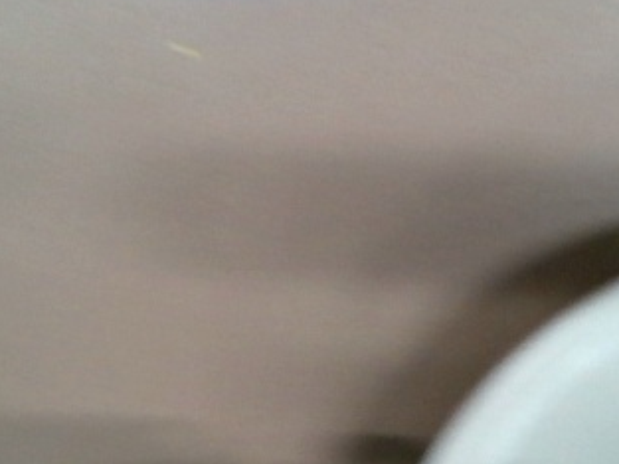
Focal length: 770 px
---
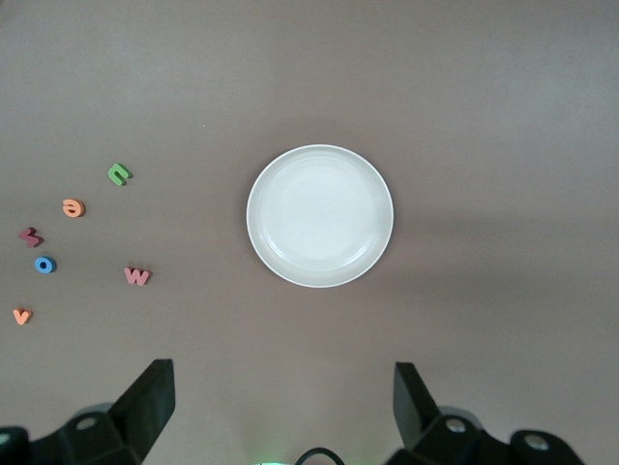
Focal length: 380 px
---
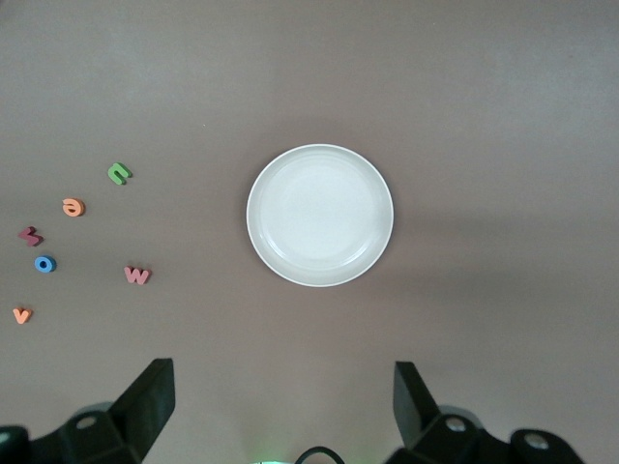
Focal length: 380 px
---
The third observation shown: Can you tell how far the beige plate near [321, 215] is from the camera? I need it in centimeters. 52.6 centimetres from the camera.
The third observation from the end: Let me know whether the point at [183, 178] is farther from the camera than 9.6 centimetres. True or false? true
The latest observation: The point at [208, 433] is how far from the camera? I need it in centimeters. 63.7 centimetres or so.
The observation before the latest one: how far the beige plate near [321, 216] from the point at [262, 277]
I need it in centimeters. About 12.8 centimetres.
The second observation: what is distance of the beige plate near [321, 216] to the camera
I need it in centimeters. Its depth is about 52.7 centimetres.
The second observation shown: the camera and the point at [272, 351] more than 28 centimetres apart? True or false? true
